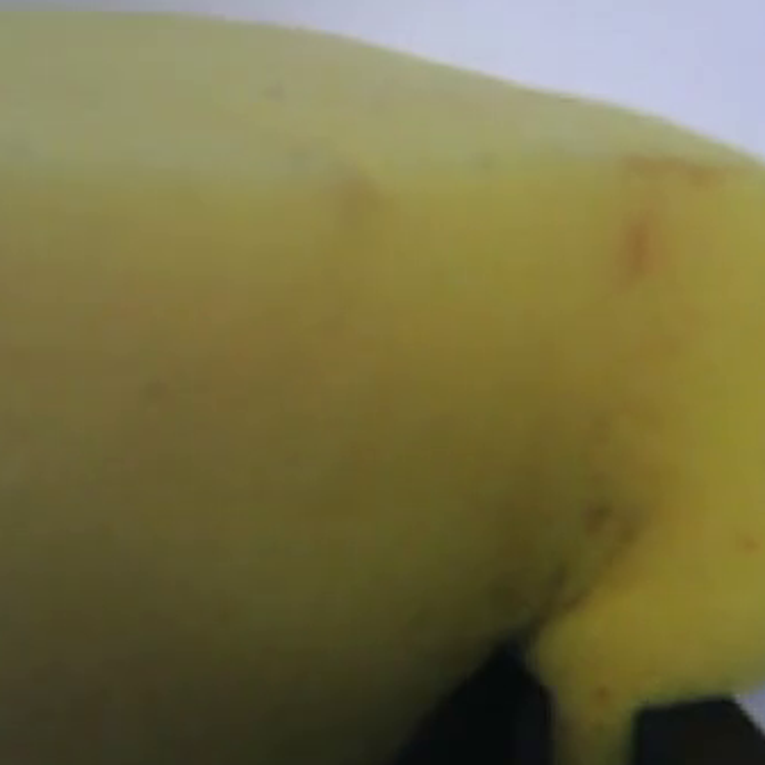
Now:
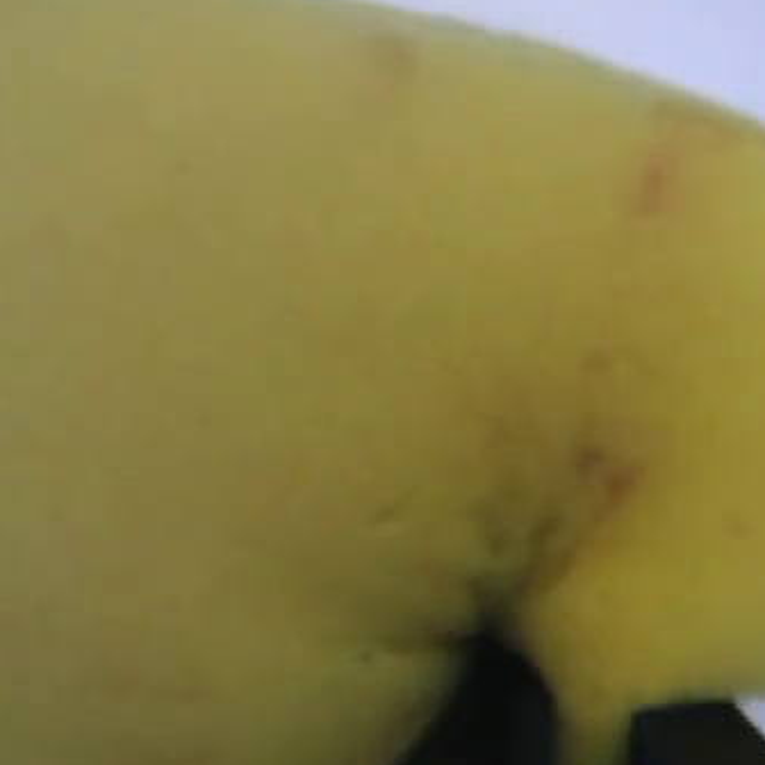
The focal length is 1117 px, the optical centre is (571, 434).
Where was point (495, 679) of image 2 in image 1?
on the gripper
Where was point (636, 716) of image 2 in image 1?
on the gripper
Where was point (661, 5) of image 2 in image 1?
out of view
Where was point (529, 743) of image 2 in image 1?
on the gripper
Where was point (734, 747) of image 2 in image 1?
on the gripper
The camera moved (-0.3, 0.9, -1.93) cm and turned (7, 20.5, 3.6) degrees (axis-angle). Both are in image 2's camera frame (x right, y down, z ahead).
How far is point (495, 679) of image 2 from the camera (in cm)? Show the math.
In image 1: it moves with the camera, so can't triangulate
Estimated depth ≈ 9.7 cm
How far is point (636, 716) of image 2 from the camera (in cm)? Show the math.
In image 1: it moves with the camera, so can't triangulate
Estimated depth ≈ 9.1 cm
